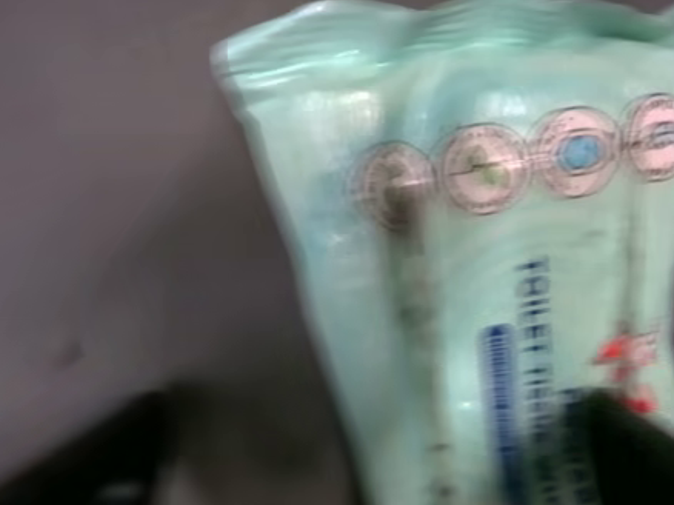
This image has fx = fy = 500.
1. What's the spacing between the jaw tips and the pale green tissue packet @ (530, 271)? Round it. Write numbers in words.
Four centimetres.
